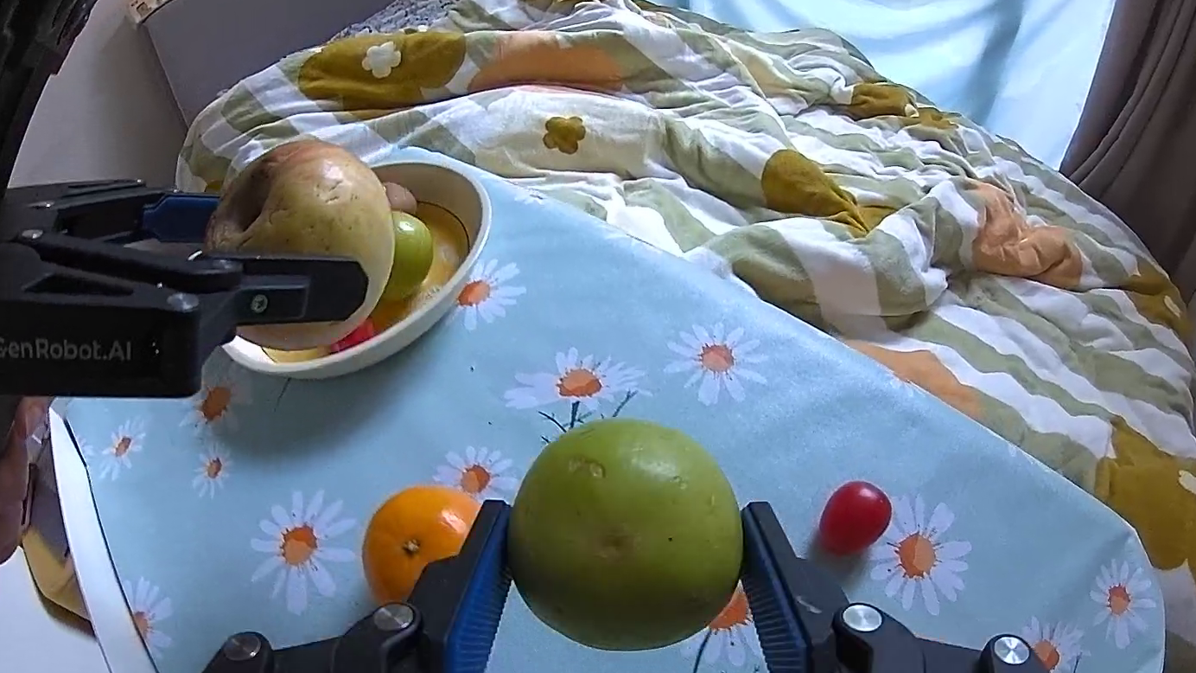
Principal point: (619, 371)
In the camera's frame, with x right, y up, z backward, what is the (x, y, z) position of the green apple in centimetres? [0.1, -2.7, -9.2]
